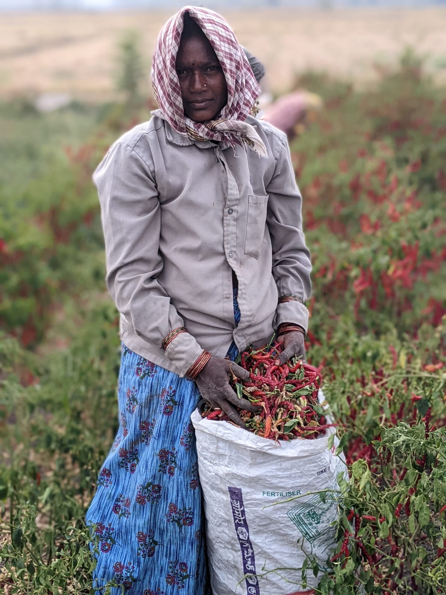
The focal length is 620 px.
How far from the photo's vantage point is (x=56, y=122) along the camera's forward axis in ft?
55.7

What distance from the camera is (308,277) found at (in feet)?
6.96

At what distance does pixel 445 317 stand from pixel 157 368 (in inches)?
54.6

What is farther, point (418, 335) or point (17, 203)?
point (17, 203)

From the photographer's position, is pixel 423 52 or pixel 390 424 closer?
pixel 390 424

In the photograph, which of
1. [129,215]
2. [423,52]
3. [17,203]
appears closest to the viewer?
[129,215]

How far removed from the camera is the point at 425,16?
142 feet

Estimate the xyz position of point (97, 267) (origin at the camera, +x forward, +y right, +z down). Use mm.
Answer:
(4582, -936, -223)

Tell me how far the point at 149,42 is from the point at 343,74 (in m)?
25.5

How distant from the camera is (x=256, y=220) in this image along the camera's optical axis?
6.24 feet

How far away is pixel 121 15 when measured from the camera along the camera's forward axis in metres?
60.0

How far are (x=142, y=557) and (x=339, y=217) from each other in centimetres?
374

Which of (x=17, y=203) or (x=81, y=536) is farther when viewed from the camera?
(x=17, y=203)

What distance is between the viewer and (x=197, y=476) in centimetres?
191

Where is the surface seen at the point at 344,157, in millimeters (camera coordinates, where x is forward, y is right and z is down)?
(6332, 1247, -1434)

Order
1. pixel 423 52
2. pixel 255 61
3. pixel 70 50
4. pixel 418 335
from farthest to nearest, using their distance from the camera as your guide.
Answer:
pixel 70 50, pixel 423 52, pixel 418 335, pixel 255 61

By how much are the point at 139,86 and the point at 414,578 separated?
15.6 m

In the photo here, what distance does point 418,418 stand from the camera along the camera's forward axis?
2012 mm

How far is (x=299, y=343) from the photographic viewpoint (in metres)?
1.98

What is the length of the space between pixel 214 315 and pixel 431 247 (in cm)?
226

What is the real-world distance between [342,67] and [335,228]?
2687cm

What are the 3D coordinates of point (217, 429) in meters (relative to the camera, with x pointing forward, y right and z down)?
(1.76, -0.02, 0.38)

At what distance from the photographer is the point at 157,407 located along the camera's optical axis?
1922 mm
